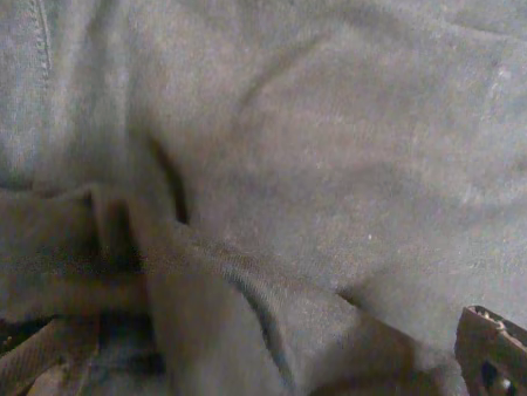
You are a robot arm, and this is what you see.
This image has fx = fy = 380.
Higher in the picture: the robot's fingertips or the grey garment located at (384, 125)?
The grey garment located at (384, 125).

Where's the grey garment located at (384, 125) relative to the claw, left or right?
Right.

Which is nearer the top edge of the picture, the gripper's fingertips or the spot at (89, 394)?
The gripper's fingertips.

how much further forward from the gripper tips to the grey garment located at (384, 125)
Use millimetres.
76 mm.

